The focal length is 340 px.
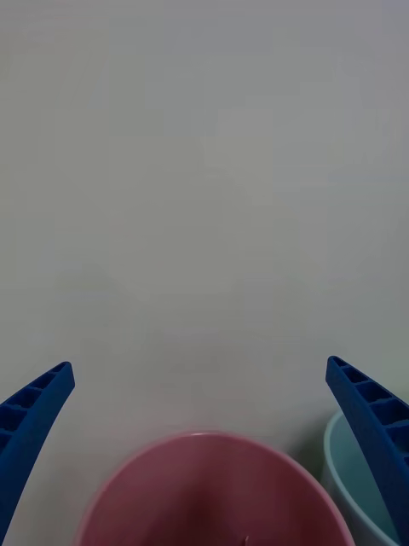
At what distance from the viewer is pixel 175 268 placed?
24.0 centimetres

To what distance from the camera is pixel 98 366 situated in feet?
0.817

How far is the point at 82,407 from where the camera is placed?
25.6 centimetres

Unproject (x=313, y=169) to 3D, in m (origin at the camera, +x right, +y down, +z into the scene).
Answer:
(0.082, -0.078, 0.246)

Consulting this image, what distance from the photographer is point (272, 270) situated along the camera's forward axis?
259 mm

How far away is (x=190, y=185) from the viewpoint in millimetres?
234

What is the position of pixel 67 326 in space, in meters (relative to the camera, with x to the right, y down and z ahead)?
(-0.097, 0.037, 0.239)

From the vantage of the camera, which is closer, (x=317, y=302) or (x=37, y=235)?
(x=37, y=235)

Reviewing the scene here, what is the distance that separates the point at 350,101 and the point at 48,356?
288mm

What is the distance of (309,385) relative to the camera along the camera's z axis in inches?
11.98

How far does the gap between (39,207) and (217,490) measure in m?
0.258

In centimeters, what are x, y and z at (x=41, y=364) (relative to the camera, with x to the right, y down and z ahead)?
(-11.9, 6.6, 24.4)

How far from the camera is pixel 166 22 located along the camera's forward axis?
21.7cm

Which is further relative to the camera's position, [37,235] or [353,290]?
[353,290]

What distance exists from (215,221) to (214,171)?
0.035 m

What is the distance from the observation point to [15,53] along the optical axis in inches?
8.14

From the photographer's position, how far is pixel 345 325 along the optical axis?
29.4 centimetres

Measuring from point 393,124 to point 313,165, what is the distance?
0.071 m

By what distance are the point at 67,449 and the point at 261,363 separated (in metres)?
0.170

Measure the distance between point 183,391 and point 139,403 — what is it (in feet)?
0.120
